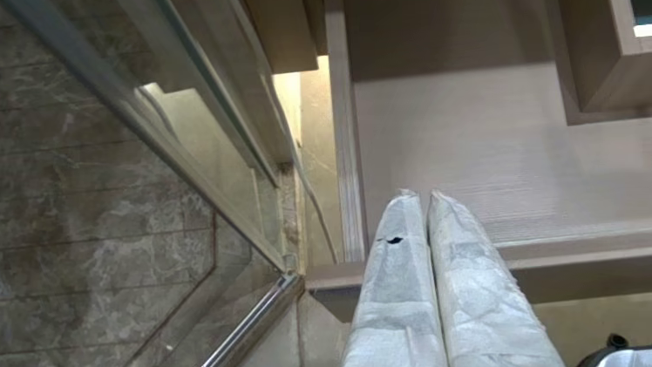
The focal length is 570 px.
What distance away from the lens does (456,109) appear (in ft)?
1.839

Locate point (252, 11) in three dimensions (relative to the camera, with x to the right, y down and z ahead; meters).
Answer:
(-0.068, -0.154, 0.531)

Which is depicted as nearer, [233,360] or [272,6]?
[272,6]

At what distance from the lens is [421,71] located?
575 millimetres

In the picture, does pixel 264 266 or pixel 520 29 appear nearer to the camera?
pixel 520 29

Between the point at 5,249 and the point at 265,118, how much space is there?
36.8 centimetres

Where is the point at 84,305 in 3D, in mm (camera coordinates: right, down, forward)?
(-287, 145, 674)

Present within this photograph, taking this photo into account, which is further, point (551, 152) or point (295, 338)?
point (295, 338)

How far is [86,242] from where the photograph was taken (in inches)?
27.77

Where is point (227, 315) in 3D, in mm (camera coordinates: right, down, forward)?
(-119, 155, 663)

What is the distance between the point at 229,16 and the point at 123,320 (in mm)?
385

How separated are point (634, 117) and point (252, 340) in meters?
0.482

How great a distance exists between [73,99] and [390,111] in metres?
0.428

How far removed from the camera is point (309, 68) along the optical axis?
61.4 centimetres

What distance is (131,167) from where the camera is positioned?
743 millimetres

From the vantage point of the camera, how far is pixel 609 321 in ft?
2.152

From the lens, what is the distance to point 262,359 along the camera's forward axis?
661 millimetres

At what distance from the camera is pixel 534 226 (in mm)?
517

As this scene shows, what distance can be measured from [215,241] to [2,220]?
0.856ft

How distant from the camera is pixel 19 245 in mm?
706

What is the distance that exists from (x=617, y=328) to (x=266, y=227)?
0.441m
